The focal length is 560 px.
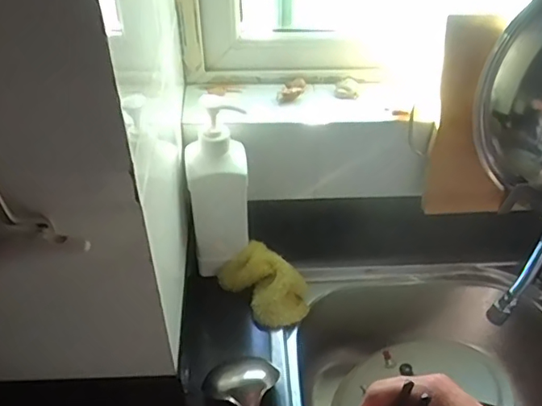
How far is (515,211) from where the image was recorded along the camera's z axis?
0.81 m

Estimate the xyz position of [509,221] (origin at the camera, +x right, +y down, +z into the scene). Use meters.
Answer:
(0.363, 0.029, 0.828)

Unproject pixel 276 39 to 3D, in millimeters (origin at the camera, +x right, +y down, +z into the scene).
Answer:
(8, -240, 818)

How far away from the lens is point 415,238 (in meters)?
0.87

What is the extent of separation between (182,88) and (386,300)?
1.509ft

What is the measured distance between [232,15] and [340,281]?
16.68 inches

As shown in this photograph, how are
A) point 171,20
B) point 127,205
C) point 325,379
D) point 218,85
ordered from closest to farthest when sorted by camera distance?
1. point 127,205
2. point 171,20
3. point 218,85
4. point 325,379

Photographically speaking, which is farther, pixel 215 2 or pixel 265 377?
pixel 215 2

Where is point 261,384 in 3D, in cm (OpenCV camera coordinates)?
(-1.1, 21.5, 66.1)

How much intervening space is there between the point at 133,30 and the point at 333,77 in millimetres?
289

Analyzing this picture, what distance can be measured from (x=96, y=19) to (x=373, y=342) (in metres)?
0.78

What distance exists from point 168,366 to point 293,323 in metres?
0.23

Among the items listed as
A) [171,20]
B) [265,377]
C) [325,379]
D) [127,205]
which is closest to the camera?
[127,205]

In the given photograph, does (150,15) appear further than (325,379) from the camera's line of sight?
No

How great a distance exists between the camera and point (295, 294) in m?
0.80

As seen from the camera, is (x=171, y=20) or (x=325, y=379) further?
(x=325, y=379)

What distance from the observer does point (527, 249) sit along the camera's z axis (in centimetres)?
84.6

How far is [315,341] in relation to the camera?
3.170ft

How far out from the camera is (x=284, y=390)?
2.354 ft

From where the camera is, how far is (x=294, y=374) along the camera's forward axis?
74.2 centimetres

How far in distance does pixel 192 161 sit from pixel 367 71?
11.39 inches

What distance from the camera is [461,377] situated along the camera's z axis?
0.83m

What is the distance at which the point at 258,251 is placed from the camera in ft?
2.61
